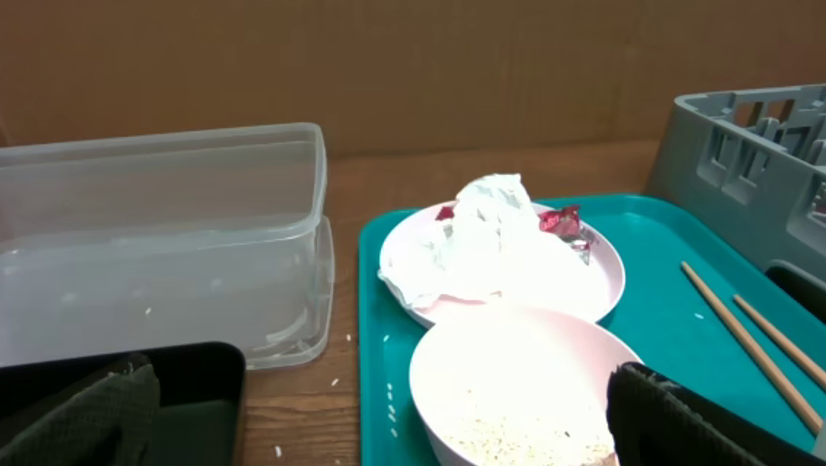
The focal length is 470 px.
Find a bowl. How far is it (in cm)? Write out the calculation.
Location: (495, 348)
Edges: (422, 419), (603, 329)
Apparent size = √((603 − 422)² + (419 − 329)²) = 202 px
Actual size ≈ 11.3 cm
Depth = focal length × actual size / apparent size = 470 × 11.3 / 202 = 26.3 cm
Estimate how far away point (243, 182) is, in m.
0.44
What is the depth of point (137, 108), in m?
0.59
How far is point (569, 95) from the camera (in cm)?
59.6
